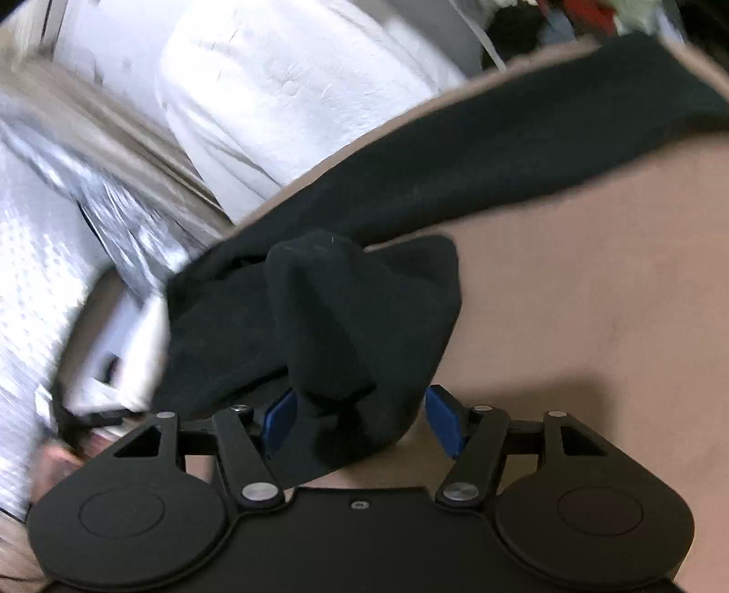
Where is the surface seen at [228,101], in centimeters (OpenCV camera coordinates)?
(-34.0, -56.6, 70.9)

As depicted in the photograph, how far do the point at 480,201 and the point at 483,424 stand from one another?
0.196 m

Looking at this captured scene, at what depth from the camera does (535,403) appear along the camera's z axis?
14.2 cm

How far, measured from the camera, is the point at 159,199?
1.273 m

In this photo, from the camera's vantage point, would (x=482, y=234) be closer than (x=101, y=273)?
Yes

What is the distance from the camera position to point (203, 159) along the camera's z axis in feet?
3.256

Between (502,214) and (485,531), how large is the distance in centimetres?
21.6

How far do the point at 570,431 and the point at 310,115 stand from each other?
2.731 feet

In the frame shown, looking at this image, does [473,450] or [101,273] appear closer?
[473,450]

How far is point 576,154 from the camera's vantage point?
18.2 centimetres

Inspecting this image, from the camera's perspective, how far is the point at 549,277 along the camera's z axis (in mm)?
167

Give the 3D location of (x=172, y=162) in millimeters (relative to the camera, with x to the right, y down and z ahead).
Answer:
(-858, -720, 1283)

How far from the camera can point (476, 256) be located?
214 millimetres

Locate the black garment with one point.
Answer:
(355,318)

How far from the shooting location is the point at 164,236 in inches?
52.37

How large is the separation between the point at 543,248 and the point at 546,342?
6.1cm

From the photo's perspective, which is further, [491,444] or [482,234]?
[482,234]

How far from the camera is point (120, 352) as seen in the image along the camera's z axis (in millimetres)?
1241
